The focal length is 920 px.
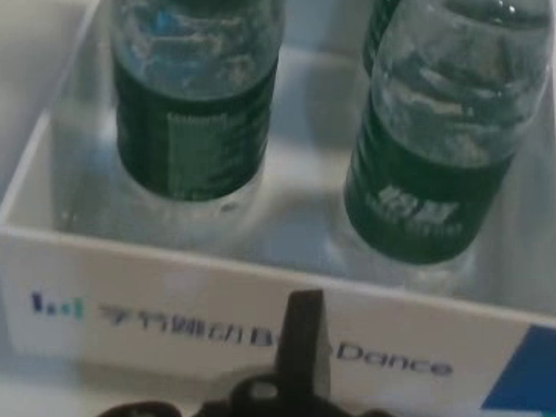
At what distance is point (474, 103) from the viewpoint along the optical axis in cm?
30.1

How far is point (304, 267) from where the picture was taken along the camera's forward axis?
0.400m

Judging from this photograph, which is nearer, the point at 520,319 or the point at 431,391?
the point at 520,319

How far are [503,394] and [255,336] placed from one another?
0.096m

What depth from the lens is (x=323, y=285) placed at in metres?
0.307

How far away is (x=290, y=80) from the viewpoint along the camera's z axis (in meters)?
0.464

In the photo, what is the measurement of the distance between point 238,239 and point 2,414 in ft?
0.375

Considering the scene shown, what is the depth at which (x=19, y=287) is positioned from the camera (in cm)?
32.7

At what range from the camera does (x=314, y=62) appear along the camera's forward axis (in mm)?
474

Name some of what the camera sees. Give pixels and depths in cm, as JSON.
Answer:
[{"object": "box wall", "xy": [248, 321], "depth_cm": 32.9}]

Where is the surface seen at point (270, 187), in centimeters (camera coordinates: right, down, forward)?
(-0.4, -0.9, 42.3)

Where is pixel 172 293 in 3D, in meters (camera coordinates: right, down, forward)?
(-0.035, 0.029, 0.321)

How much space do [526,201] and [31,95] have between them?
0.230 m

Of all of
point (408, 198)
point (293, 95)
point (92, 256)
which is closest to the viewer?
point (92, 256)

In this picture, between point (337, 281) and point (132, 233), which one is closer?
point (337, 281)

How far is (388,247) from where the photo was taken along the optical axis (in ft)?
1.195

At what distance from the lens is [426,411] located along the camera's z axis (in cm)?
36.6

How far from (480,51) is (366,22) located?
6.94 inches
